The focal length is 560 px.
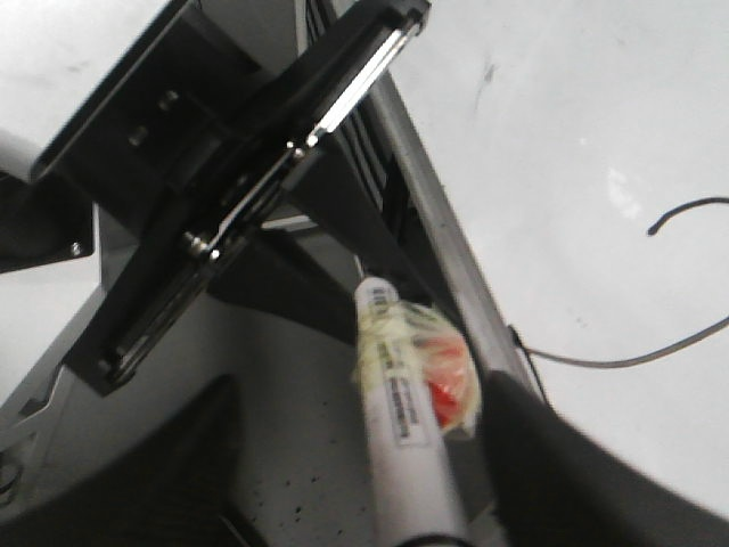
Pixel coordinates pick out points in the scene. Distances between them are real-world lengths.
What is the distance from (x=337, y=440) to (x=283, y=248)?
1.041m

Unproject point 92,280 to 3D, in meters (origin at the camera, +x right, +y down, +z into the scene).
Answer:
(-0.204, 0.014, 0.415)

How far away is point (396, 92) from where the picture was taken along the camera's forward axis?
0.389 m

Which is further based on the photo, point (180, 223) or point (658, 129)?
point (658, 129)

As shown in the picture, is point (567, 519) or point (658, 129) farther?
point (658, 129)

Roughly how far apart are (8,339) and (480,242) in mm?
356

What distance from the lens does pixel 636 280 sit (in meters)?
0.247

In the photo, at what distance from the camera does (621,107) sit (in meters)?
0.271

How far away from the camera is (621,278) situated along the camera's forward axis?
252 mm

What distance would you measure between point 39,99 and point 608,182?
9.48 inches

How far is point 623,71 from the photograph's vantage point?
0.898ft

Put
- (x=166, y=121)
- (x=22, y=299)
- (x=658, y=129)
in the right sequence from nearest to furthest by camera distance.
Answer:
(x=166, y=121) < (x=658, y=129) < (x=22, y=299)

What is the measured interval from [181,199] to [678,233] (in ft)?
0.661

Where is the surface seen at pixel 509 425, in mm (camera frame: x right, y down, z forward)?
(28, 33, 113)

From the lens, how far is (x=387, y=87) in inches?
15.58

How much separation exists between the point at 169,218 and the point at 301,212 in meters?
0.039

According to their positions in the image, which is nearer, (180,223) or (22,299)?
(180,223)

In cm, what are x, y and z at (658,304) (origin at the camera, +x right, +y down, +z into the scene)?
(12.3, 1.8, 23.8)

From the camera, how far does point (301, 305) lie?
0.182 metres

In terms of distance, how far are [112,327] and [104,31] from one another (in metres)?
0.102

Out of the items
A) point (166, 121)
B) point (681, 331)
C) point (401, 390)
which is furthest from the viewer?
point (681, 331)

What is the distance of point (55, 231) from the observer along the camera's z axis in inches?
16.43

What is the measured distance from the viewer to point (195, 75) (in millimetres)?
156
